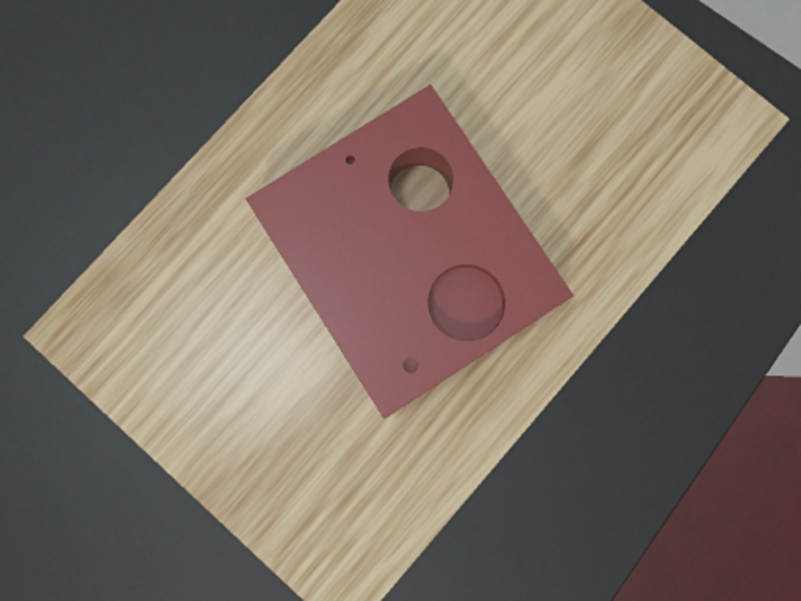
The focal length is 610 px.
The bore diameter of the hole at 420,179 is 0.04 m.
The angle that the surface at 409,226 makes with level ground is 0°.
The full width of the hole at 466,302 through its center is 0.05 m.
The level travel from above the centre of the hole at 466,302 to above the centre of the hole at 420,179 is 0.08 m.
